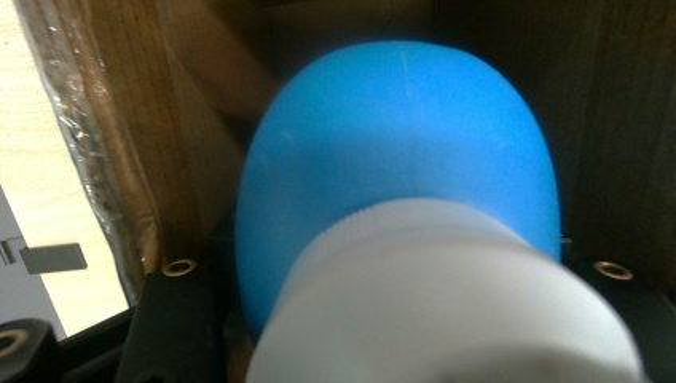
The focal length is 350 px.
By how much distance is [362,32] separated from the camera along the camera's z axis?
0.644ft

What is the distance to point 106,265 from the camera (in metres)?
0.248

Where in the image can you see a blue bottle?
[399,160]

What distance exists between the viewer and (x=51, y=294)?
0.255 m

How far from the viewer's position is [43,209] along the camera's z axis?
23.3 cm

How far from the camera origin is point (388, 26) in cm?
19.5

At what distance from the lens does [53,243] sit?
0.792 feet

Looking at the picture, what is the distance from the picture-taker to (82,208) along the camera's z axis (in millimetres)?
233
